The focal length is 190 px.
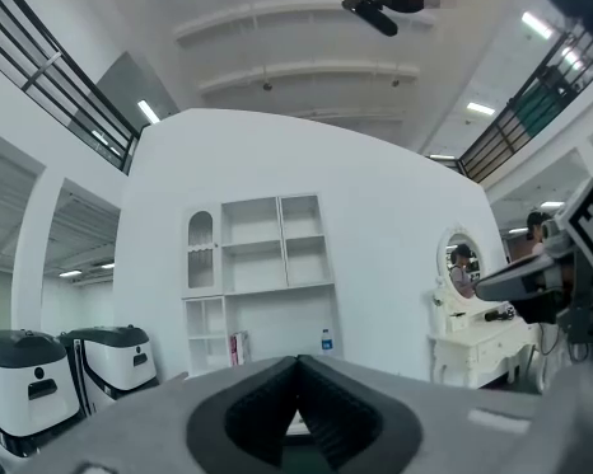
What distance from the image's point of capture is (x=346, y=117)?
456.6 centimetres

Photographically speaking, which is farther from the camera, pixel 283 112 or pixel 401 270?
pixel 283 112

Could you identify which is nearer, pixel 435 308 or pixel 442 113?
pixel 435 308

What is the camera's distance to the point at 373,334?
1216 millimetres

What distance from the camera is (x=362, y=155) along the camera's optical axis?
5.733 feet

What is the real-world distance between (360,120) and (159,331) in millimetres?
5811

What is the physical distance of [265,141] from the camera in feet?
5.988

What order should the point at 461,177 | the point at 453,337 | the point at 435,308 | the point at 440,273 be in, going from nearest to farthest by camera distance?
the point at 453,337
the point at 435,308
the point at 440,273
the point at 461,177

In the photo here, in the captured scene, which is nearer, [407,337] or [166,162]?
[407,337]

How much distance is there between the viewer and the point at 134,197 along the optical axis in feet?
5.669

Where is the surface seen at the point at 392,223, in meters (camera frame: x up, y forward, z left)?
(0.131, 1.510, -0.795)

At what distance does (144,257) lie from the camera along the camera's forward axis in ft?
4.879

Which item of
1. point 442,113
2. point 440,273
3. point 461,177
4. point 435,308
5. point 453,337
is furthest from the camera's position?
point 442,113

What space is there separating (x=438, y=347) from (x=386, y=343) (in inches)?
16.36

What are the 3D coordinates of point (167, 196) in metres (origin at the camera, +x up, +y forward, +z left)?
(0.427, 1.678, 1.245)

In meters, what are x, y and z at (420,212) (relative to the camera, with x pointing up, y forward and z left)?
(0.241, 1.547, -1.096)

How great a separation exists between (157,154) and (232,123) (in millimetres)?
934

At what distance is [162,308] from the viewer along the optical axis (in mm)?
1326

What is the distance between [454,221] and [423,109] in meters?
4.533

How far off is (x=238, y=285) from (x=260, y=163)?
110.6cm

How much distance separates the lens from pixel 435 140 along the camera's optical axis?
4320mm

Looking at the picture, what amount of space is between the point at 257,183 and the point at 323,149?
70.5 cm

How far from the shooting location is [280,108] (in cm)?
435.6
